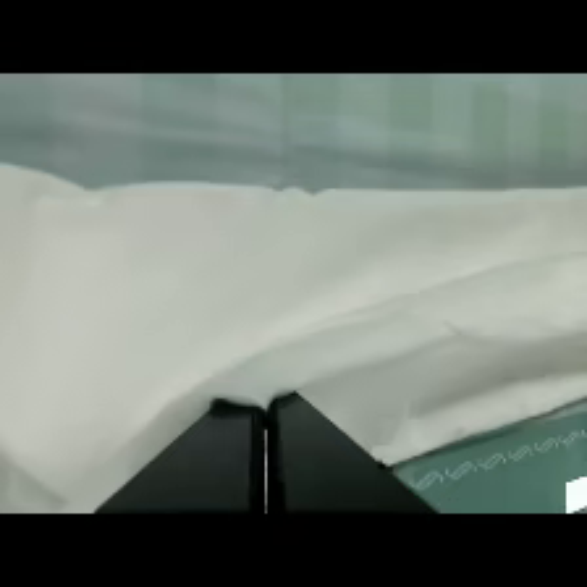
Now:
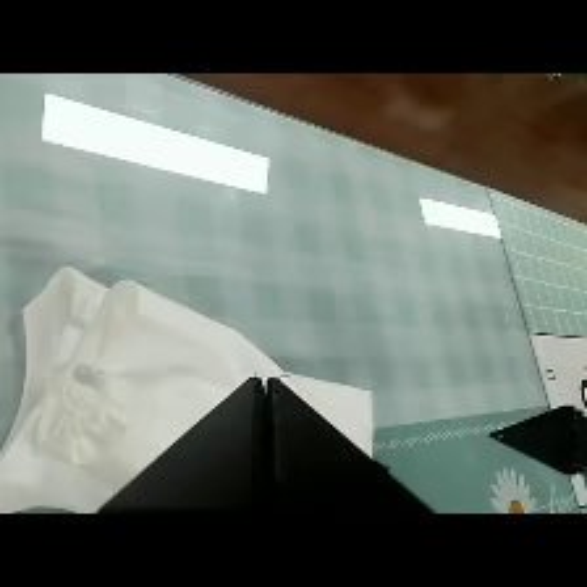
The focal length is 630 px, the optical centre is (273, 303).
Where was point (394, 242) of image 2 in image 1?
out of view
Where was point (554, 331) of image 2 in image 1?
out of view
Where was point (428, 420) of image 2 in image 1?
out of view
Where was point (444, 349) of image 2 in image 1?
out of view
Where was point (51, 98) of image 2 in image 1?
out of view
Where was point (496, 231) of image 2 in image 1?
out of view
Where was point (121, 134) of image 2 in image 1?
out of view
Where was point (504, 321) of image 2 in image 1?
out of view
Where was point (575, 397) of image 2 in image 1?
out of view
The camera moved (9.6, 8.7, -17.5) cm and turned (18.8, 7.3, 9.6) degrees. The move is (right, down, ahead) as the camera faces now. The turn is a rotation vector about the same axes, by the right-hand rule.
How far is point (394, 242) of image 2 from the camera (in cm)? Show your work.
Same point in image 1: out of view, so can't triangulate
Depth ≈ 80.5 cm
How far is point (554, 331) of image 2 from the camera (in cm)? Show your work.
Same point in image 1: out of view, so can't triangulate
Depth ≈ 104.5 cm
